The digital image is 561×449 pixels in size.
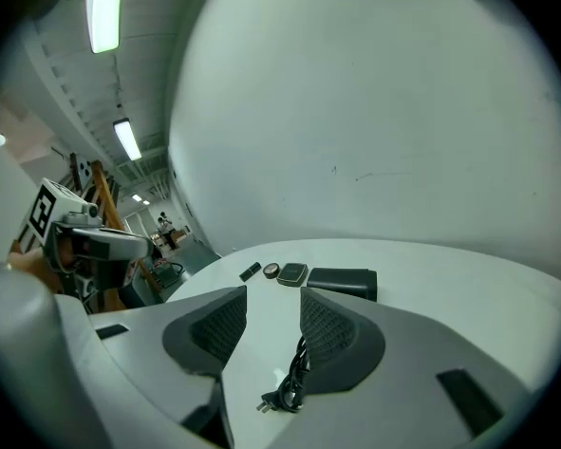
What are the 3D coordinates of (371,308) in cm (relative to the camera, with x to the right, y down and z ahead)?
(5.1, 4.7, 6.7)

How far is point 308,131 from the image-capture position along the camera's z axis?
36.3 centimetres

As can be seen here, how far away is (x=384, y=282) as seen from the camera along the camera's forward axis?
0.807 feet

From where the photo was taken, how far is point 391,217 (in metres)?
0.316

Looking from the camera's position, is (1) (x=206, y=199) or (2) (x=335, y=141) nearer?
(2) (x=335, y=141)

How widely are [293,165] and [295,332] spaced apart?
459 mm

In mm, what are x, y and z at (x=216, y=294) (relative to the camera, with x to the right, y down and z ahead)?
(-46, 51, 93)

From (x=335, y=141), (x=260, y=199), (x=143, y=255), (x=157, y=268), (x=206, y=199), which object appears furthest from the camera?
(x=157, y=268)

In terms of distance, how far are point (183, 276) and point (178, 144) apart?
2.197 meters

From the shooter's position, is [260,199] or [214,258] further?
[214,258]

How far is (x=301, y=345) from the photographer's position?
200mm

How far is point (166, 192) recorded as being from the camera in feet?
12.836

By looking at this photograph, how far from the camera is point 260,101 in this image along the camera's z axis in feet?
1.337

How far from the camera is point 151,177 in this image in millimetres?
2967

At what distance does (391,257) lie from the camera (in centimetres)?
29.1

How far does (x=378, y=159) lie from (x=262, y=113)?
1.355 ft

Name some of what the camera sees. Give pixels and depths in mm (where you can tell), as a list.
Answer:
- cord (300, 364)
- plug (273, 402)
- hair dryer (344, 282): 214 mm

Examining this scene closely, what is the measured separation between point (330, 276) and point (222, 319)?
20.1 centimetres
